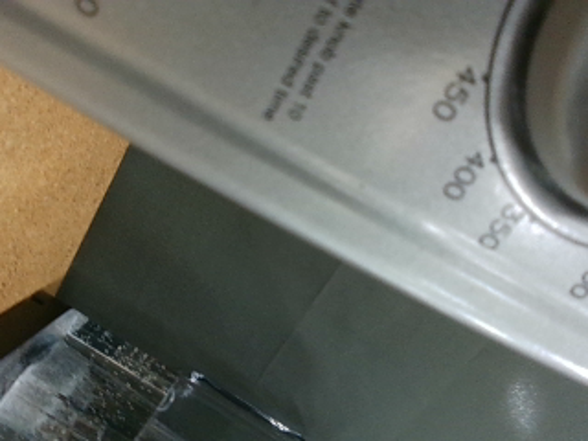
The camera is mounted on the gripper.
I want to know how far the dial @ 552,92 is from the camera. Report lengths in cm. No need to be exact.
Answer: The dial @ 552,92 sits about 6cm away.
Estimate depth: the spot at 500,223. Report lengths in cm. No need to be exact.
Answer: Estimated at 7cm.
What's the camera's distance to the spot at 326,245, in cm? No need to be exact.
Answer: It's 7cm away.
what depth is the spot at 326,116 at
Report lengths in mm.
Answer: That's 65mm.
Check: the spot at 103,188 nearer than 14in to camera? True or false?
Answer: false
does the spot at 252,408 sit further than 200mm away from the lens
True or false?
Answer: true
